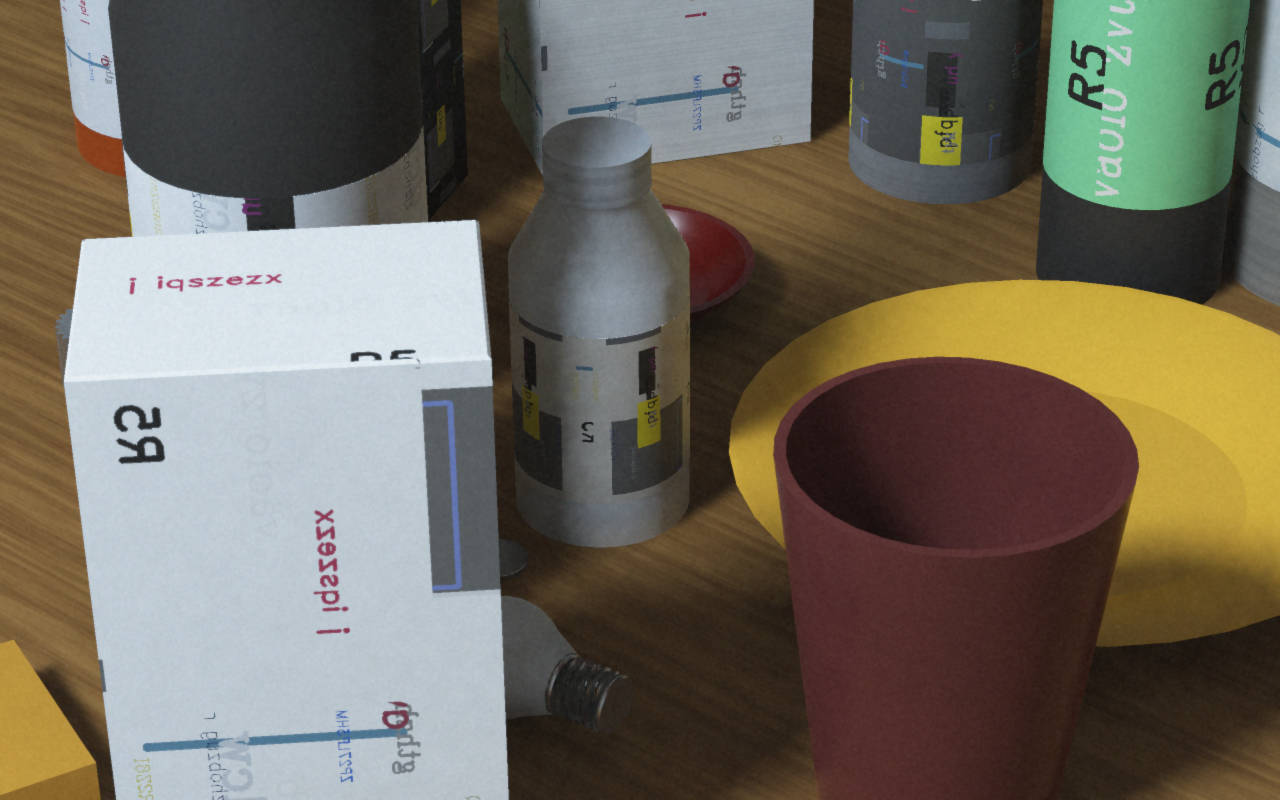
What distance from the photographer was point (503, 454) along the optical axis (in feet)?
3.08

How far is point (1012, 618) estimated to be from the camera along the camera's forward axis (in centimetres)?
72.4

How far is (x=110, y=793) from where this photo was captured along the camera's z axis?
2.645 ft

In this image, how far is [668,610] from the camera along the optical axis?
87.1cm

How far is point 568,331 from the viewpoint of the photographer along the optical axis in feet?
2.82

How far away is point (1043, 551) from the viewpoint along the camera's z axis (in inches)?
28.09

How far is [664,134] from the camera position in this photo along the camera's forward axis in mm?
1087

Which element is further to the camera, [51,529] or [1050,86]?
[1050,86]

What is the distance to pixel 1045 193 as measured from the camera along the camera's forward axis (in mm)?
1006

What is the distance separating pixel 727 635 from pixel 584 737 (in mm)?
59

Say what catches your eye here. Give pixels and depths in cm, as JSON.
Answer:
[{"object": "cup", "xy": [948, 625], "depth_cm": 72.4}]

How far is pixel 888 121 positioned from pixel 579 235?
23.4cm

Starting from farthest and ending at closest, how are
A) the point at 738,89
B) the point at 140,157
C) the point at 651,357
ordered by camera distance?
the point at 738,89 > the point at 651,357 > the point at 140,157

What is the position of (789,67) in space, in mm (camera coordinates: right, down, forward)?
(52, -115, 1087)

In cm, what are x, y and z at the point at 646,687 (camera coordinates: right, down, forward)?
(0.2, 7.7, 84.2)

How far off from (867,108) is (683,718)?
30.5 centimetres

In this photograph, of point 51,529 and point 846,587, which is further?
point 51,529

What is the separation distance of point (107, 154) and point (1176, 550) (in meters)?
0.41
